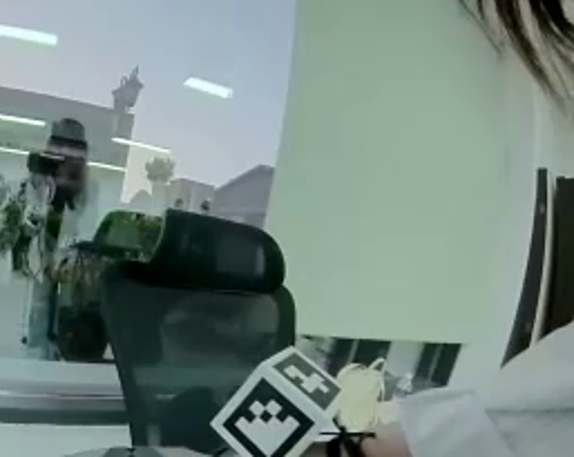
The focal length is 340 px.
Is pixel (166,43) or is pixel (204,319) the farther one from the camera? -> Pixel (166,43).
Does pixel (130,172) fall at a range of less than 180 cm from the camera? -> Yes.
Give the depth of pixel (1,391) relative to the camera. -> 62.0 cm.
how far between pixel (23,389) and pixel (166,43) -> 106.1 cm.
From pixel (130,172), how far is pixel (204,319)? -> 42.9 cm.
